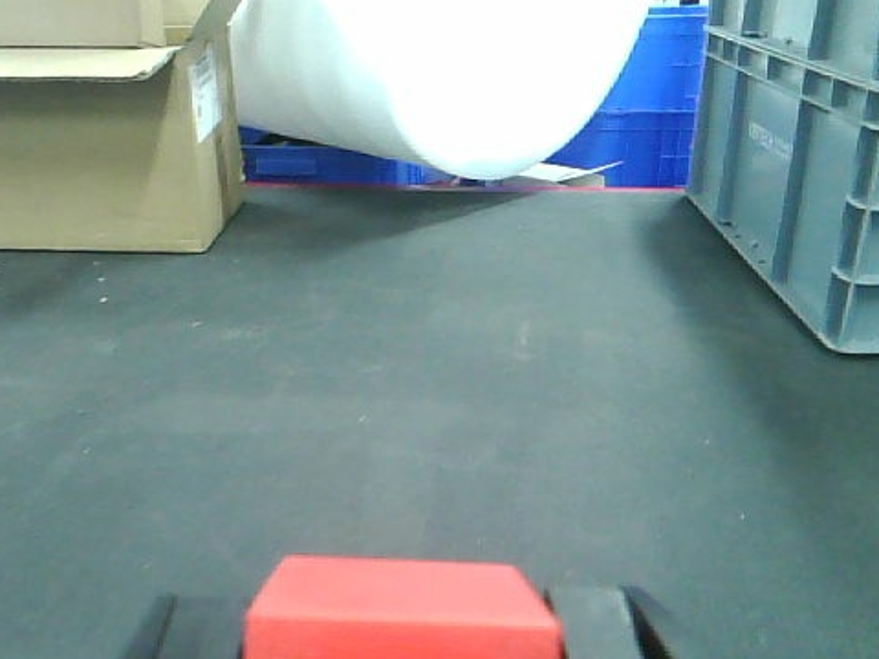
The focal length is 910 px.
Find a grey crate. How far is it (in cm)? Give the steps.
Location: (832, 178)
Opposite edges: (830, 74), (830, 346)
Size in the image = 346 - 74 = 272 px
Real size ≈ 24.1 cm
Depth = focal length × real size / size in the image = 910 × 24.1 / 272 = 80.6 cm
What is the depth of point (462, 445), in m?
0.691
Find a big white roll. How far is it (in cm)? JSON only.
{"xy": [473, 86], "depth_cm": 115.7}
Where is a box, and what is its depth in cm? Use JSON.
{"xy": [46, 147], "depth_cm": 108.9}
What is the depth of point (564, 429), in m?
0.711
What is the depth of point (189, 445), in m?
0.703
